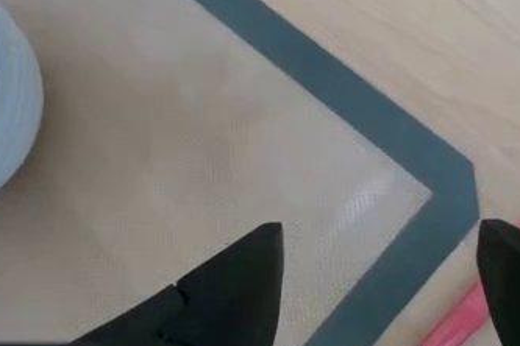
To line the gripper up with the pink handle @ <477, 323> in its own frame, it must move 100 mm down.
With respect to the fingers, the pink handle @ <477, 323> is located on the right.
The fingertips would draw even with the pink handle @ <477, 323> after a forward move of 96 mm.
